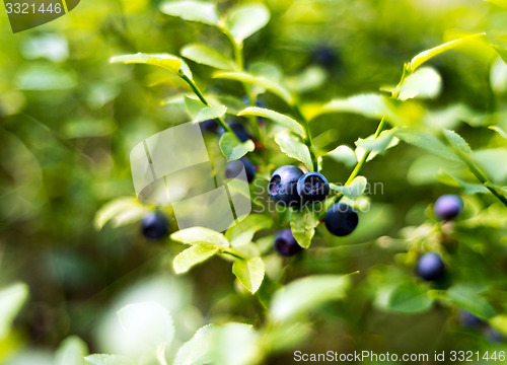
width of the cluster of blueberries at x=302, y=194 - 0.7 inches
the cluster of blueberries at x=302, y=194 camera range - 5.4 inches
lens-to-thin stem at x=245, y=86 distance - 6.7 inches
